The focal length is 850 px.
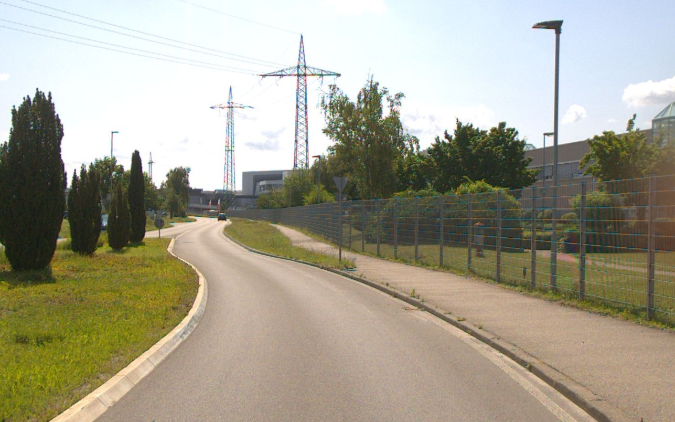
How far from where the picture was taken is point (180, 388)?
26.1 feet

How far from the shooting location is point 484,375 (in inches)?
349

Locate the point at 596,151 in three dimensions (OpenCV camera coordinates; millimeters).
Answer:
(11451, -2507, 37563)

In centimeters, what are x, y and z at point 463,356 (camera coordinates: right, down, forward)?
(150, 165, 1008)

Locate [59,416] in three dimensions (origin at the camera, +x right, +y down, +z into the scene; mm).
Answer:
(-2073, 1458, 6280)

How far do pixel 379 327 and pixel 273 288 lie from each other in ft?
23.3

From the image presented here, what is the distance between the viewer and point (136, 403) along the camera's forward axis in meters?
7.16

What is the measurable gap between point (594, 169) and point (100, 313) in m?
31.1

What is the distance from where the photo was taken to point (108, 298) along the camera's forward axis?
14.5 meters

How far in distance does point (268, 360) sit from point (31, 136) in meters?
11.3

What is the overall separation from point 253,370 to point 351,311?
6223 millimetres

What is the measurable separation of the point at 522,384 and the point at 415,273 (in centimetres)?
1491

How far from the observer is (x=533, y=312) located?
45.9ft

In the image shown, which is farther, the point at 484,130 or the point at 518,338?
the point at 484,130

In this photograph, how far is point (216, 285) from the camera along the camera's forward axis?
19847mm

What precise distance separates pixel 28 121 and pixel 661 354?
1453 cm

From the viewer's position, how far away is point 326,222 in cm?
4730

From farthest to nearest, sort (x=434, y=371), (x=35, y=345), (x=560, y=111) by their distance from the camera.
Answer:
(x=560, y=111)
(x=35, y=345)
(x=434, y=371)

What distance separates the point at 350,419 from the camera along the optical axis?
6.77 metres

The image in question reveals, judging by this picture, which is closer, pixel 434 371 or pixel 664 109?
pixel 434 371

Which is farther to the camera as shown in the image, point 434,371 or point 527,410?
point 434,371

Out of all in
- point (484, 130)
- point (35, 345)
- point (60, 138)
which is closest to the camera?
point (35, 345)

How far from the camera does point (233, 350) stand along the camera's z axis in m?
10.2
